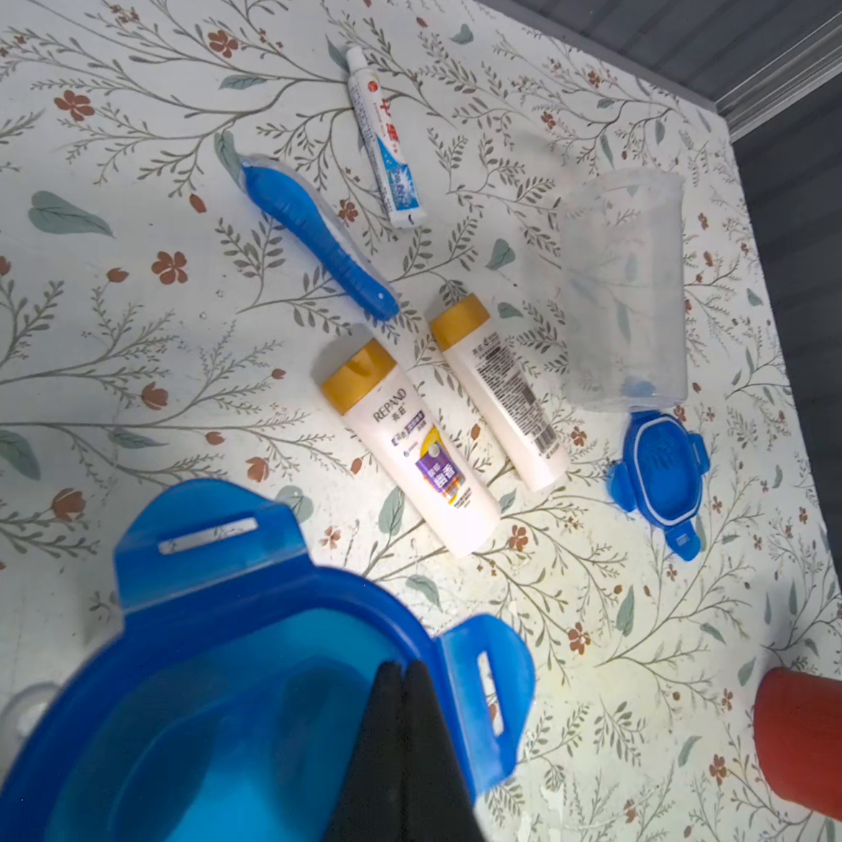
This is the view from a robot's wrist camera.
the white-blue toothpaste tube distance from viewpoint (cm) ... 29
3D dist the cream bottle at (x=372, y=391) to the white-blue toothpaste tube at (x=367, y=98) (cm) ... 17
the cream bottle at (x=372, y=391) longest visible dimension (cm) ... 12
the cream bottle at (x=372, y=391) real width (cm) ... 3
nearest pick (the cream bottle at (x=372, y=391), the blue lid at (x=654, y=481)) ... cream bottle
